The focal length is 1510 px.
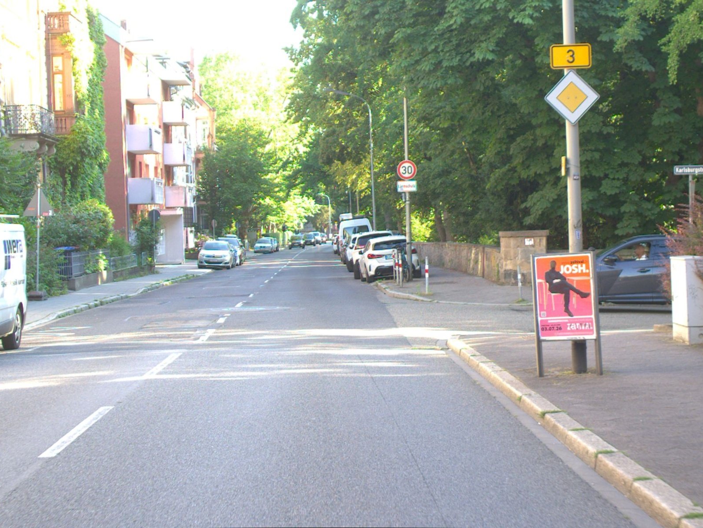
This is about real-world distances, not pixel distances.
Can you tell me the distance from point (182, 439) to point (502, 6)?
88.9ft

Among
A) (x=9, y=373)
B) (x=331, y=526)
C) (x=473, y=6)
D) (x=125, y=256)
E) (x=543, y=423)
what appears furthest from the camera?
(x=125, y=256)

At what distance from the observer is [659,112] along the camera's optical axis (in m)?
43.2

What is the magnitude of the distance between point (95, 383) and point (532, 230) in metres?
33.9

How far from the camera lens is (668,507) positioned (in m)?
8.37

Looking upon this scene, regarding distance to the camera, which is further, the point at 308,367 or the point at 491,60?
the point at 491,60

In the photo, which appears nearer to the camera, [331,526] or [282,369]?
[331,526]

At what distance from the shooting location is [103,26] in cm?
6832

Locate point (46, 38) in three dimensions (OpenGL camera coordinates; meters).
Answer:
(-11.21, 8.23, -55.15)

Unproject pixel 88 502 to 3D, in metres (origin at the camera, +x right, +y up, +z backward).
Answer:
(-1.53, -1.37, -8.71)

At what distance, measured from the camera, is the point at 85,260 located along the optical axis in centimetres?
4801

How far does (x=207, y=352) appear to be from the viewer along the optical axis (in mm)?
19999

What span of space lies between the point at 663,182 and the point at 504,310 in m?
20.6

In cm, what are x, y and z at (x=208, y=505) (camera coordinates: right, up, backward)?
(-82, -138, -868)

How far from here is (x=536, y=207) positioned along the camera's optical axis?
161ft

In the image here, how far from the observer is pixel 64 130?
5183 cm

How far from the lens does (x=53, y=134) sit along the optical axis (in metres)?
48.9

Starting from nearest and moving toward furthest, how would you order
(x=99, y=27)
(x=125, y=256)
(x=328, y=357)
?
(x=328, y=357), (x=125, y=256), (x=99, y=27)

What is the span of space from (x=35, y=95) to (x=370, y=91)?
26.2m

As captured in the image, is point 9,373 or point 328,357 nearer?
point 9,373

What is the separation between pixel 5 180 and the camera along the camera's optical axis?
127 feet

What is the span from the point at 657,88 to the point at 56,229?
17.3 m

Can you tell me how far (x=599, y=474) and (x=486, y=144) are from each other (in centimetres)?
4263
